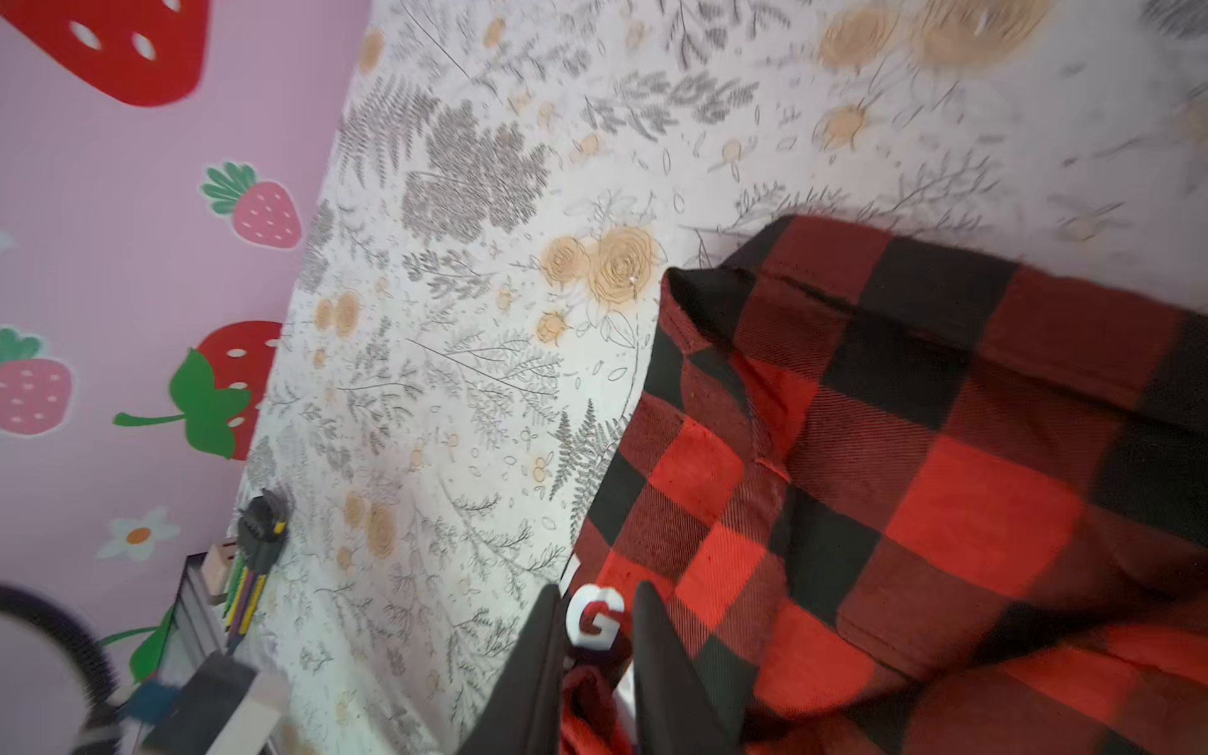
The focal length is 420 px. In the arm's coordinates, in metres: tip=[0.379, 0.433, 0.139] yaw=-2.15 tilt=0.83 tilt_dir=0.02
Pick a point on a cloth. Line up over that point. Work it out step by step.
Cloth: pixel (903, 494)
Going straight down, the gripper lands at: (704, 543)
Gap right in the image ≈ 0.068 m
Gap up in the image ≈ 0.017 m
Image right, in the arm's axes = (cos(yaw), sin(yaw)) = (cos(-2.15), sin(-2.15)) = (-0.547, -0.837)
Image up, in the arm's axes = (-sin(yaw), cos(yaw)) = (0.837, -0.547)
Move = gap right × image right + gap up × image up = 0.068 × (-0.547, -0.837) + 0.017 × (0.837, -0.547) = (-0.023, -0.066) m
New position = tip + move = (0.379, 0.433) + (-0.023, -0.066) = (0.356, 0.367) m
Length of the move = √((-0.023)² + (-0.066)²) = 0.070 m
Lined up before moving (within 0.02 m)? 0.070 ≥ 0.02, so no
